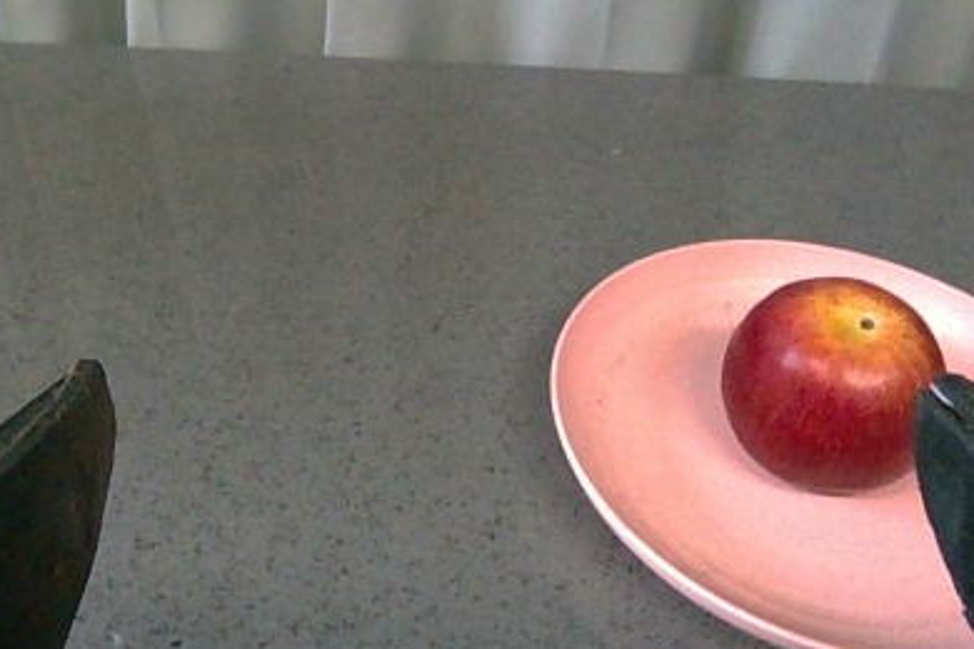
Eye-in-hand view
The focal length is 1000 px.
[INFO] distance, fingertips to the apple located at x=827, y=378 (centimetres): 29
[INFO] end effector centering move for the plate located at x=665, y=455 (centimetres; count right and up as positive): +9, -22
[INFO] the plate located at x=665, y=455 forward separation from the fingertips along the approach axis (centimetres): 22
